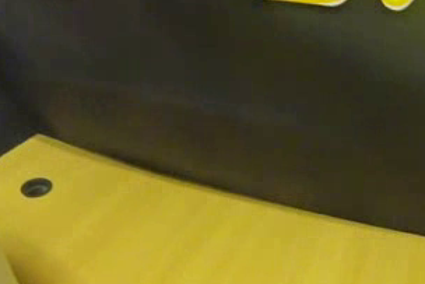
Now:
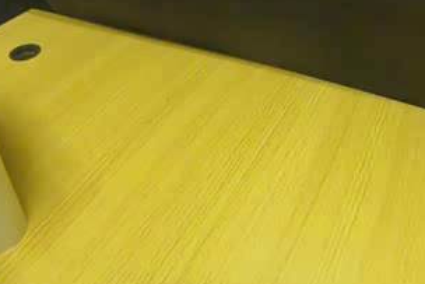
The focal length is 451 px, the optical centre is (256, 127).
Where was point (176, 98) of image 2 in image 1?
[196, 242]
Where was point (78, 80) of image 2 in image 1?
[96, 222]
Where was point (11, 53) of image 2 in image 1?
[23, 188]
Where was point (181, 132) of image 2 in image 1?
[205, 280]
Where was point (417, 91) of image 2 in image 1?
out of view
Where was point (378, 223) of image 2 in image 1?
out of view
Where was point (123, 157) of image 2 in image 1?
out of view
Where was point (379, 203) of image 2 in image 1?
out of view
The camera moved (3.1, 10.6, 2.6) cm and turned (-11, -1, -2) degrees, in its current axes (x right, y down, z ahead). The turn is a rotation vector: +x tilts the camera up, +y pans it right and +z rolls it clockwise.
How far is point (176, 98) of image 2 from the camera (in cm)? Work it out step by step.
Same point in image 1: (196, 242)
Lens distortion: too large to triangulate
Depth ≈ 61.1 cm
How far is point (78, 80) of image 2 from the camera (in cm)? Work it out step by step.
Same point in image 1: (96, 222)
Lens distortion: too large to triangulate
Depth ≈ 64.5 cm
